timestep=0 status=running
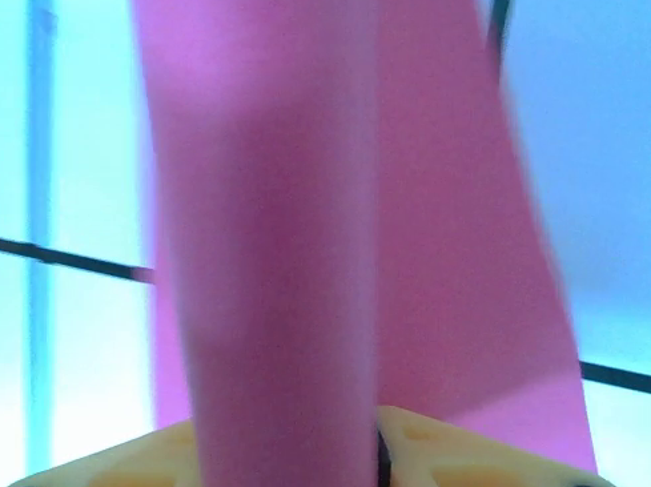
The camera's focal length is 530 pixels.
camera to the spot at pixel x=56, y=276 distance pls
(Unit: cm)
13.2 cm, roughly.
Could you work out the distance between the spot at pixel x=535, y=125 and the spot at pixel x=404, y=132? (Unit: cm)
Straight line: 3.2 cm.
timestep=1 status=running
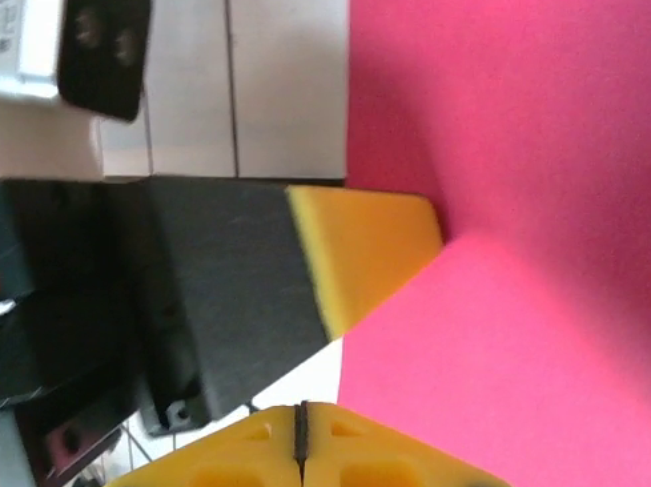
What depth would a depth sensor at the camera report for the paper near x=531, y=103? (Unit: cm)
Around 11.4 cm.
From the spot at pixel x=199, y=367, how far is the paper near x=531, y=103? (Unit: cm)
Approximately 9.4 cm.
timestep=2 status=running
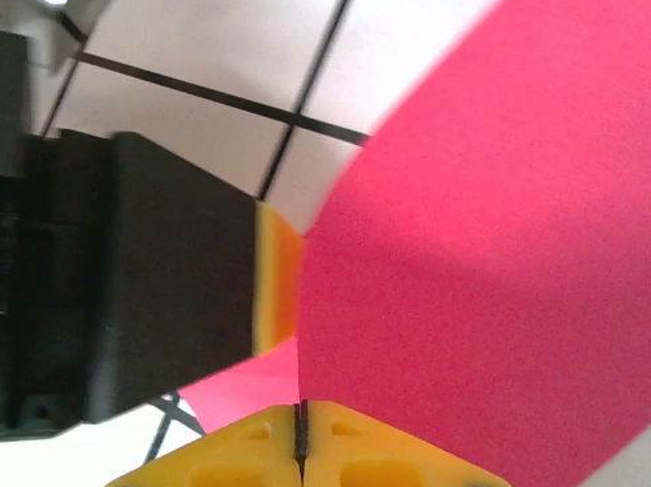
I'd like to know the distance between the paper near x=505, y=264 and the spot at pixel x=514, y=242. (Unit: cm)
Around 0.6 cm, point to point.
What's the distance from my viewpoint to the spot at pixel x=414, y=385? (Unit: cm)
Close to 14.1 cm.
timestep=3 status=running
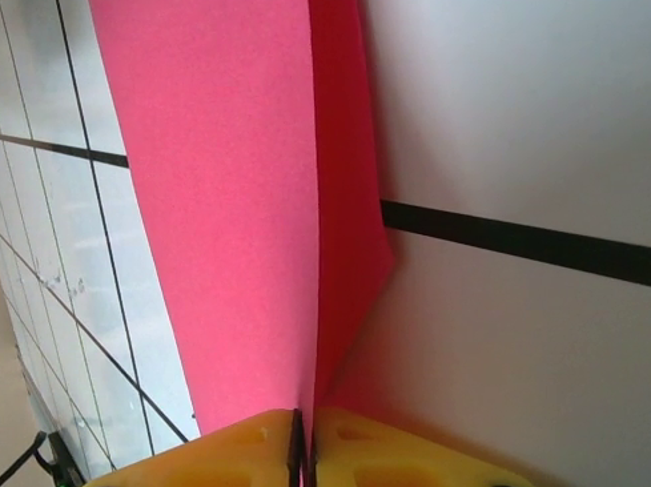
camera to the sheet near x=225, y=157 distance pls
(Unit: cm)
About 10.4 cm.
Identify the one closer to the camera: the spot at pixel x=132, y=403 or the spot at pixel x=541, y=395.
The spot at pixel x=541, y=395 is closer.
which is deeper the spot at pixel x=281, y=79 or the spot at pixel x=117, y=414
The spot at pixel x=117, y=414 is further.
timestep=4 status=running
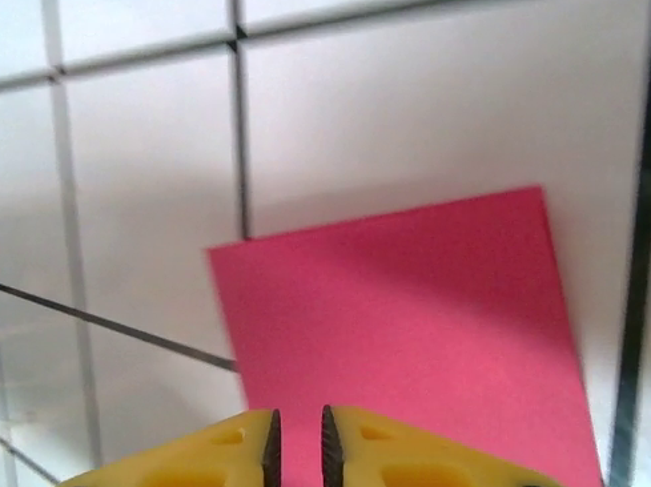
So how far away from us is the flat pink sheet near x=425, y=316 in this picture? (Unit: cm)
12.5 cm, roughly.
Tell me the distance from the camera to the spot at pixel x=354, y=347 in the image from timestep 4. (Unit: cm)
Depth: 13.8 cm.
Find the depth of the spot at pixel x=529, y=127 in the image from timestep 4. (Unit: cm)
Estimated at 10.7 cm.
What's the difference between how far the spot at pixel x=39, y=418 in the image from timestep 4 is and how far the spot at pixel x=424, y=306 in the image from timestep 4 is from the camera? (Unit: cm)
14.0 cm farther.
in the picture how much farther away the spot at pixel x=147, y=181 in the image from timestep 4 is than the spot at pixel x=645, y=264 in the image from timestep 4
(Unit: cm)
Close to 8.0 cm.
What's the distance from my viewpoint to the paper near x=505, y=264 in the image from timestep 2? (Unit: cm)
Roughly 14.0 cm.
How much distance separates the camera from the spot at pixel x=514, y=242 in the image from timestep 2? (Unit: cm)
The camera is 14.0 cm from the spot at pixel x=514, y=242 in the image from timestep 2.
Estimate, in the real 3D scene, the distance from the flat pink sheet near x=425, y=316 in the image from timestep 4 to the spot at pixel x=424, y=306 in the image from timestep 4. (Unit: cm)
Approximately 0.2 cm.
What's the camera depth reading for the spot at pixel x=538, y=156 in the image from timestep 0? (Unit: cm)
Estimated at 10.5 cm.
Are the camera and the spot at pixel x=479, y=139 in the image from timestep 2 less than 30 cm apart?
Yes
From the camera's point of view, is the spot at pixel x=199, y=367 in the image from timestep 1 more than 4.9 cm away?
Yes
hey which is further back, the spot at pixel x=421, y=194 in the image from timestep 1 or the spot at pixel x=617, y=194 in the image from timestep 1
the spot at pixel x=421, y=194 in the image from timestep 1
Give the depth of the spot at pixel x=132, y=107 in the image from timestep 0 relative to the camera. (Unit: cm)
Roughly 11.7 cm from the viewpoint.
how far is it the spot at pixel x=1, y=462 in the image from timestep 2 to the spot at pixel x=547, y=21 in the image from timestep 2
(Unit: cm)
Roughly 22.6 cm in a straight line.
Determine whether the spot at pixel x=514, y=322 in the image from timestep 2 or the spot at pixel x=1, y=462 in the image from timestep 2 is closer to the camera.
It looks like the spot at pixel x=514, y=322 in the image from timestep 2 is nearer.
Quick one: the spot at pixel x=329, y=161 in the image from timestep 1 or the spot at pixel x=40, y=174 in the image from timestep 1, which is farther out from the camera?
The spot at pixel x=329, y=161 in the image from timestep 1 sits farther back.
